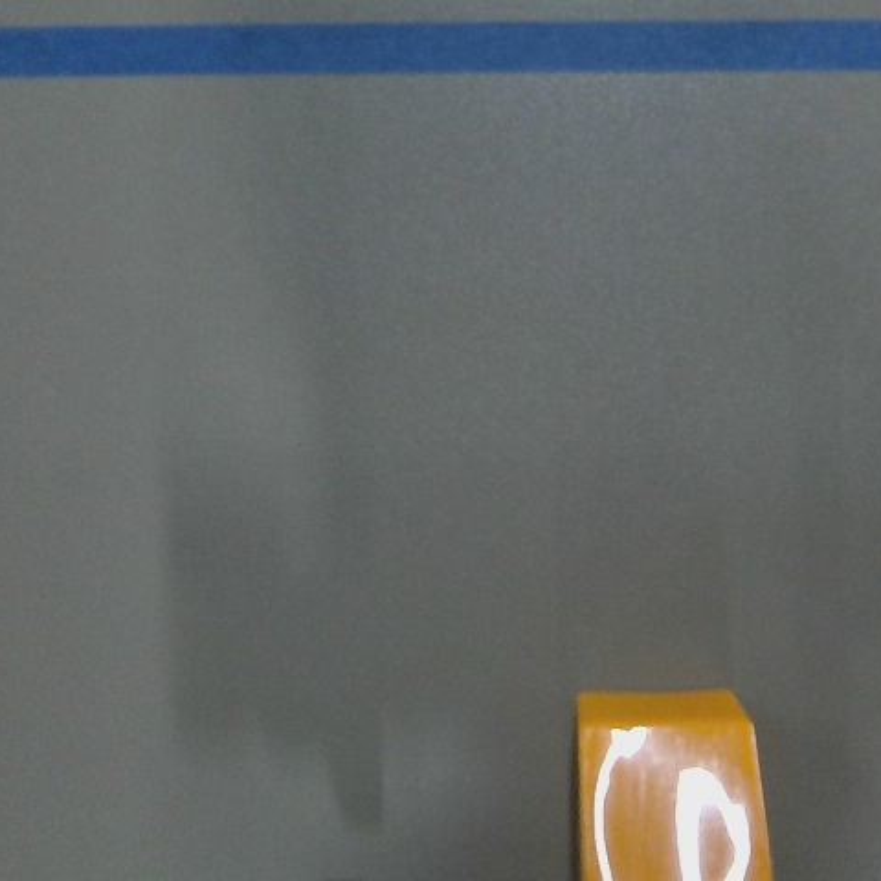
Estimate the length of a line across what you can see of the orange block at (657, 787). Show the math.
Actual size ≈ 3.0 cm
Edges: (579, 790), (760, 785)
Size in the image = √((760 − 579)² + (790 − 785)²) = 181 px
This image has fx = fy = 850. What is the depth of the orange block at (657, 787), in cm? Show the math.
Depth = focal length × actual size / size in the image = 850 × 3.0 / 181 = 14.1 cm
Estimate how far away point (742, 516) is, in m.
0.17
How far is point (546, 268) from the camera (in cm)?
16.8
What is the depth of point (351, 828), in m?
0.17
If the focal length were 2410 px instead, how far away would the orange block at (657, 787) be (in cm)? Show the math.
Depth = focal length × actual size / size in the image = 2410 × 3.0 / 181 = 39.9 cm
